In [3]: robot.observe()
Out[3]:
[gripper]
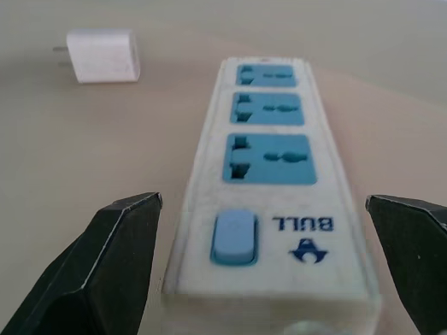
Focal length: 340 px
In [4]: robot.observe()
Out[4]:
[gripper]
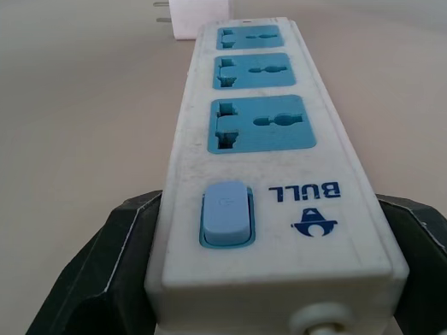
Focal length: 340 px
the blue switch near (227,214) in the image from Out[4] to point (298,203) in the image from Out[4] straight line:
1.7 cm.
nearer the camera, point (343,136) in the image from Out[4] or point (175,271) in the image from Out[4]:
Point (175,271) in the image from Out[4].
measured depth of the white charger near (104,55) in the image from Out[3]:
25.8 cm.
